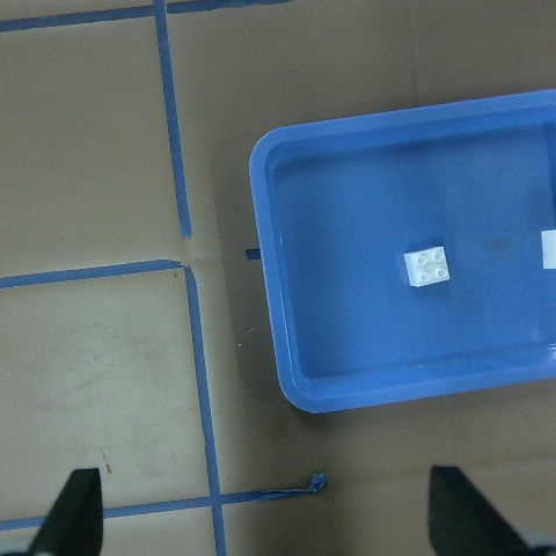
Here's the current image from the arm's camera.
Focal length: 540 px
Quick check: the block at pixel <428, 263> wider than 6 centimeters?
no
